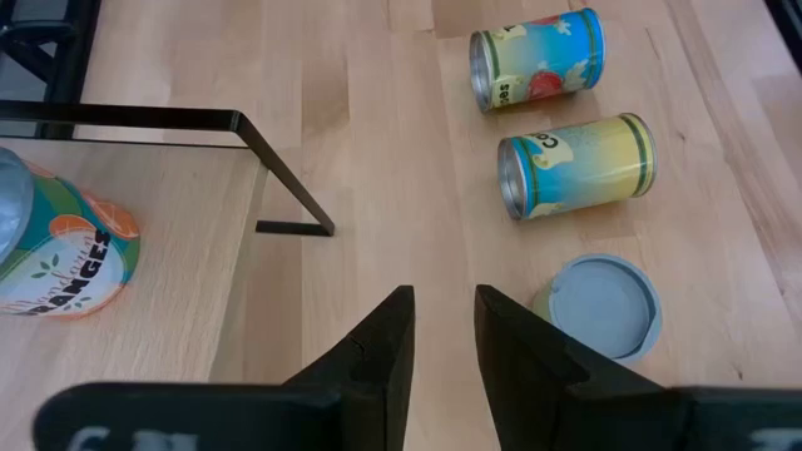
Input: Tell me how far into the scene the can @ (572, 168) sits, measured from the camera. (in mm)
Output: Around 292 millimeters
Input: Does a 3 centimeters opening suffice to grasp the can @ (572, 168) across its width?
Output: No
